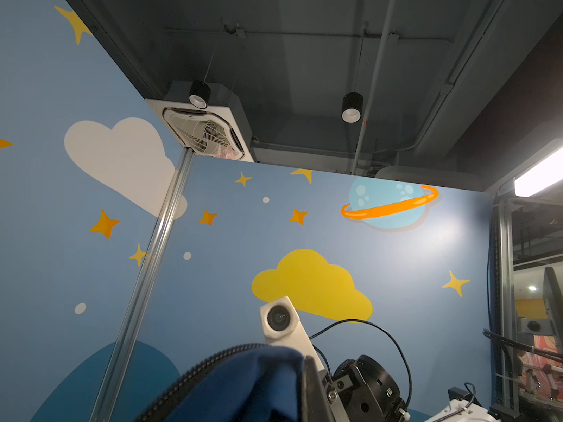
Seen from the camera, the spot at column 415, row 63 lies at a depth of 2376 mm.
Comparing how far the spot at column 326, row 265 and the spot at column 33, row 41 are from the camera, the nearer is the spot at column 33, row 41.
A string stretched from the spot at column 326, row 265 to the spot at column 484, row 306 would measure 443 mm.
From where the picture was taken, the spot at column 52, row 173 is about 503 mm away.
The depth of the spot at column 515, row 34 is 1533 mm.
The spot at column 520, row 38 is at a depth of 1543 mm.
